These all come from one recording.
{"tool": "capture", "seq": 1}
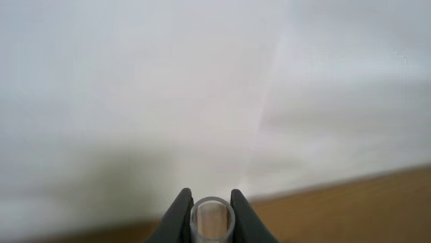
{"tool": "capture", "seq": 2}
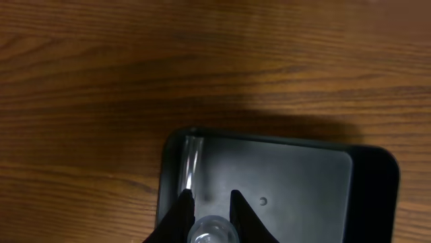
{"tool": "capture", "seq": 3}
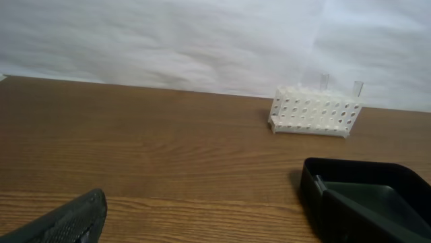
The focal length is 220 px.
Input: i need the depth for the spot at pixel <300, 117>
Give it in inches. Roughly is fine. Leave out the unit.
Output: 19
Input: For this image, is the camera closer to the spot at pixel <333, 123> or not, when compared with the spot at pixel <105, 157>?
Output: no
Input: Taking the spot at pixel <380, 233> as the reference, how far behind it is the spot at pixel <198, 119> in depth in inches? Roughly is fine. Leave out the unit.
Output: 17
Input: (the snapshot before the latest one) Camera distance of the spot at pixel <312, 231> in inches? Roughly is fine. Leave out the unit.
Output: 8
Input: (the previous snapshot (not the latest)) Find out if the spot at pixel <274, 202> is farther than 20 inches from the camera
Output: no
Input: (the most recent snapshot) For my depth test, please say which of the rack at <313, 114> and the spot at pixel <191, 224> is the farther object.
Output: rack at <313, 114>
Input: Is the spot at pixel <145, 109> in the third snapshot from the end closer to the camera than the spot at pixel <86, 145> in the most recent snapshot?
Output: yes
